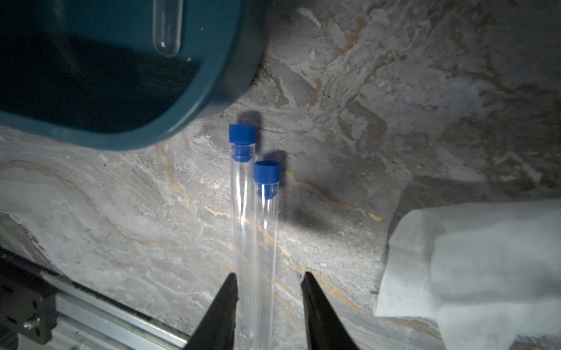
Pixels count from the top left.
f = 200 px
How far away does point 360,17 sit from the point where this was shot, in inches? Depth: 3.9 in.
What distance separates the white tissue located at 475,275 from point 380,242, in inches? roughly 2.1 in
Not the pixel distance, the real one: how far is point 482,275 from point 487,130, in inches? ~3.1 in
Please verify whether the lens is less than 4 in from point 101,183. no
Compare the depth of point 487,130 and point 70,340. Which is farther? It would be point 70,340.
